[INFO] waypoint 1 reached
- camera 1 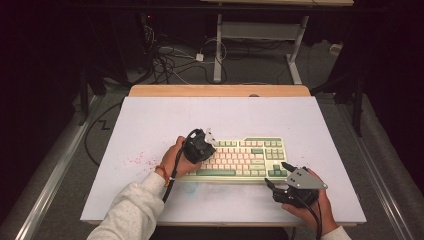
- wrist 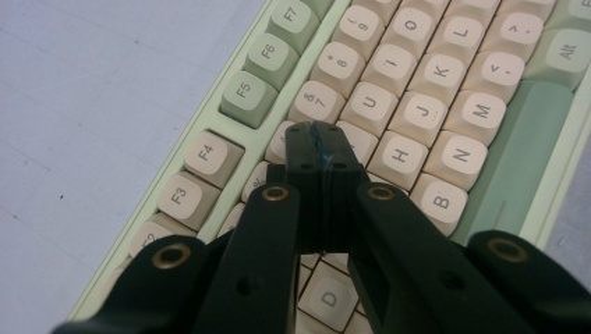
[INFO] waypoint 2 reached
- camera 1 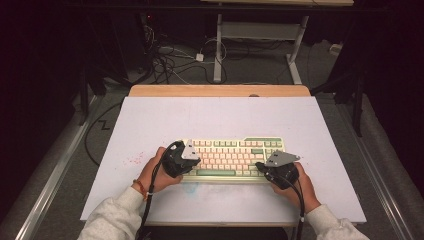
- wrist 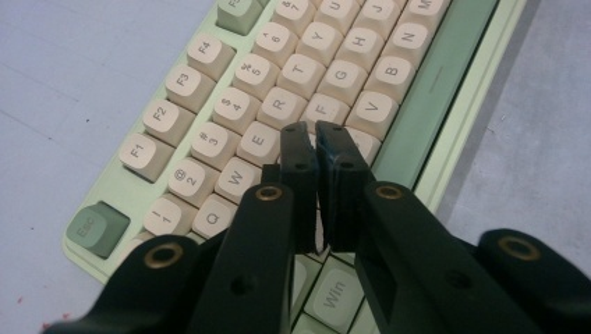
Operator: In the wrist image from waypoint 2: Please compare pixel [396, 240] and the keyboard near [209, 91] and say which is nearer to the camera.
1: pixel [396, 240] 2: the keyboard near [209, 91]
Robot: 1
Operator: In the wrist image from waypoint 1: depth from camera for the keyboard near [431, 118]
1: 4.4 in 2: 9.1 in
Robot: 1
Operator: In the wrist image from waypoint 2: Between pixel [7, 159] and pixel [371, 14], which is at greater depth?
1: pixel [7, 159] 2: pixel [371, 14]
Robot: 1
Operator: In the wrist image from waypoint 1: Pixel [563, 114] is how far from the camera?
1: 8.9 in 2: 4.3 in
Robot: 2
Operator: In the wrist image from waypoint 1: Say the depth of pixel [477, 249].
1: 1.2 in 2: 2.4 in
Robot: 2
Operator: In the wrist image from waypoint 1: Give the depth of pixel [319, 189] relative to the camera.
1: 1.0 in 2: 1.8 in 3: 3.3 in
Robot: 3
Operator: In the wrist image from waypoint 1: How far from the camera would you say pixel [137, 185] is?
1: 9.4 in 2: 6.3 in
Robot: 2
